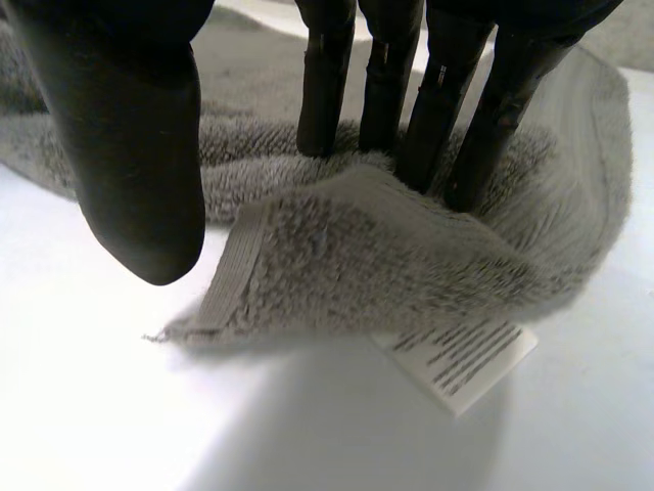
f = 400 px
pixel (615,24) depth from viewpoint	539 mm
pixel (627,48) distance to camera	545 mm
